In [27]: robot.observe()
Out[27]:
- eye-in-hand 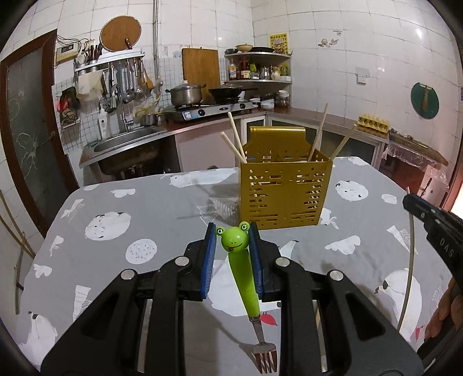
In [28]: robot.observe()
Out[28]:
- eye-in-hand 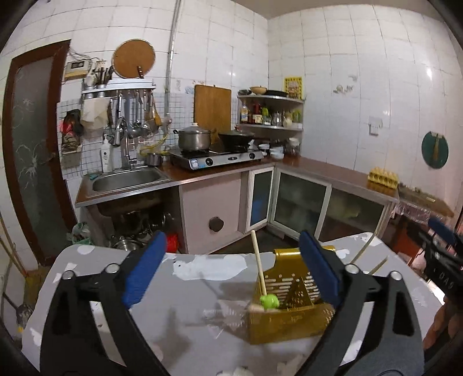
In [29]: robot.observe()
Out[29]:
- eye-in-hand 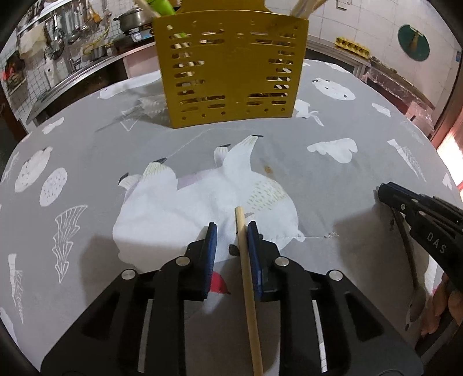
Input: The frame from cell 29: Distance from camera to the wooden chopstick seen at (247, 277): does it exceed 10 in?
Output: No
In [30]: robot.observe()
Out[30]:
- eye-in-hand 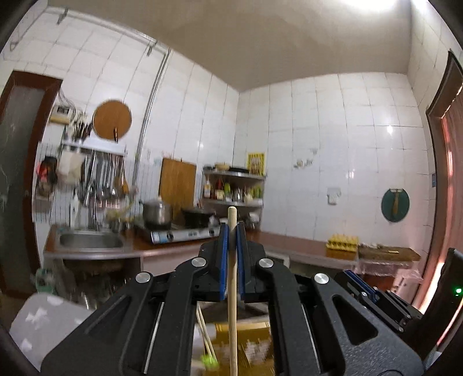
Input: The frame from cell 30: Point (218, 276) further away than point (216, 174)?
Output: No
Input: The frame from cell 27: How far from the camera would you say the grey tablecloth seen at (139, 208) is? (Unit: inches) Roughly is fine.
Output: 15 in
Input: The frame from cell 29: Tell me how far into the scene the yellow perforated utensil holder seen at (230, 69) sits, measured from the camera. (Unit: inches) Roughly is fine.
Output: 6 in
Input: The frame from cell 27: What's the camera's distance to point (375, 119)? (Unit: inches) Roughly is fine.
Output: 42 in
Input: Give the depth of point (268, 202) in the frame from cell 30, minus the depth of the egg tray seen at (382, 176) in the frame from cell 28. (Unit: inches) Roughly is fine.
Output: 40 in
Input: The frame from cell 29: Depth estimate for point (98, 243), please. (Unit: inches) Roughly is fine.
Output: 4 in
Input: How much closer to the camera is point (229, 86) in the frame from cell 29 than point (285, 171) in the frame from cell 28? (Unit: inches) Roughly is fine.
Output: 52 in
